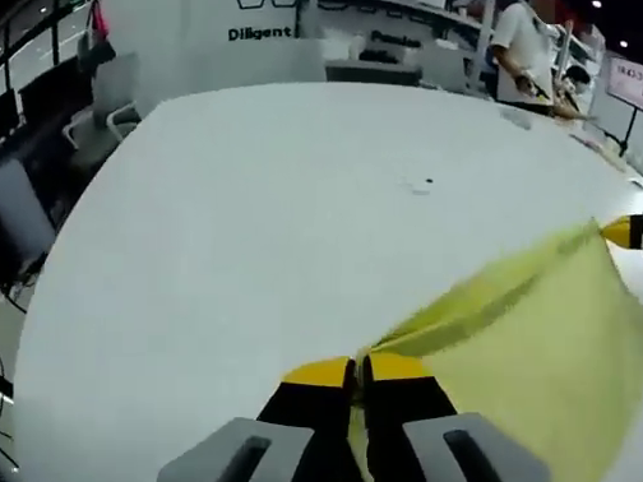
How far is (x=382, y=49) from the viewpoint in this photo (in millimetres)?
2088

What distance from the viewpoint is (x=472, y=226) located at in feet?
0.828

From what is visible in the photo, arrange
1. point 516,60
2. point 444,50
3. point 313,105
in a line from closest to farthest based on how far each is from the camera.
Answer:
point 313,105, point 516,60, point 444,50

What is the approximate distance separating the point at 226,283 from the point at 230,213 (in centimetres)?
8.6

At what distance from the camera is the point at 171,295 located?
0.605 feet

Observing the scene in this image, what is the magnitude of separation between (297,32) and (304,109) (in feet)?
6.590

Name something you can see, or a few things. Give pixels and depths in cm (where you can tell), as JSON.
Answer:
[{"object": "person", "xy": [523, 49], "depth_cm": 82.9}, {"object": "white table", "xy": [264, 208], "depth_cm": 26.2}, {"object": "pale yellow garment", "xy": [532, 335]}]

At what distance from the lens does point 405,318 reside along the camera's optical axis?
178mm

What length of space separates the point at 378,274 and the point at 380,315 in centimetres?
3.7

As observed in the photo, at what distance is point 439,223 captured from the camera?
25.3 cm

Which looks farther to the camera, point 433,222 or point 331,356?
point 433,222

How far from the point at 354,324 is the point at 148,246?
197mm

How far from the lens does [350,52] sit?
159.4 centimetres

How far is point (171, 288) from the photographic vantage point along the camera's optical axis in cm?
18.9

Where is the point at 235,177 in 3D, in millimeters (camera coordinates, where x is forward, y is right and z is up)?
(304, -103, 74)

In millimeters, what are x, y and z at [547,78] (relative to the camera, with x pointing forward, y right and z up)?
(853, 1179, 869)

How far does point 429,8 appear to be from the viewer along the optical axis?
132.9 cm

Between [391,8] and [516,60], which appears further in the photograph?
[391,8]
